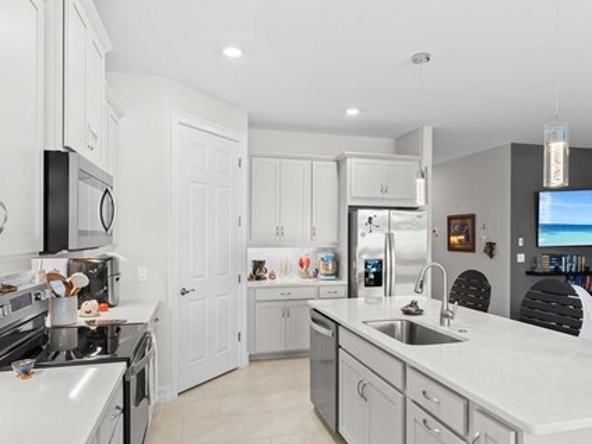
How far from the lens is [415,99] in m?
4.01

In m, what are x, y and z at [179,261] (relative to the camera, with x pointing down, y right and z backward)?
(0.35, -1.00, -3.53)

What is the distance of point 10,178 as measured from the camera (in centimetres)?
126

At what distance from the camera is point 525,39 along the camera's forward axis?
8.99 feet

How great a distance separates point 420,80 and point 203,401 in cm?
327

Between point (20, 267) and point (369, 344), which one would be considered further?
point (369, 344)

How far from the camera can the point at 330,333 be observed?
2699mm

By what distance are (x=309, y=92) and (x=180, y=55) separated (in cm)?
123

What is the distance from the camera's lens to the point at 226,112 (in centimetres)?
415

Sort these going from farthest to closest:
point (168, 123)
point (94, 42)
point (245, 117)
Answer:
point (245, 117)
point (168, 123)
point (94, 42)

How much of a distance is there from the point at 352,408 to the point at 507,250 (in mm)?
4156

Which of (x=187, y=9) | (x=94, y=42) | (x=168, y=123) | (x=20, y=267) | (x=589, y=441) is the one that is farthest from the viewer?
(x=168, y=123)

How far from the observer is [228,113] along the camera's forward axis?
4.17 metres

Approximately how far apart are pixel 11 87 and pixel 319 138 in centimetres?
427

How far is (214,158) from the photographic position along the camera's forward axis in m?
3.96

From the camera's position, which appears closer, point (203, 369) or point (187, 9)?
point (187, 9)

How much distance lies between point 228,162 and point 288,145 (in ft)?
4.29

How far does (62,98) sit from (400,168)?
13.4 ft

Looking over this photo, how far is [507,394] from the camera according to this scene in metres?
1.32

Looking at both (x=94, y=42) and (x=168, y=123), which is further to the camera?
(x=168, y=123)

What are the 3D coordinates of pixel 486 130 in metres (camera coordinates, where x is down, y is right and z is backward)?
(-1.13, 2.36, -5.09)

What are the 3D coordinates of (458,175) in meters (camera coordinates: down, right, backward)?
(-0.77, 2.70, -6.79)

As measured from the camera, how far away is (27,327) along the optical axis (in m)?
1.95
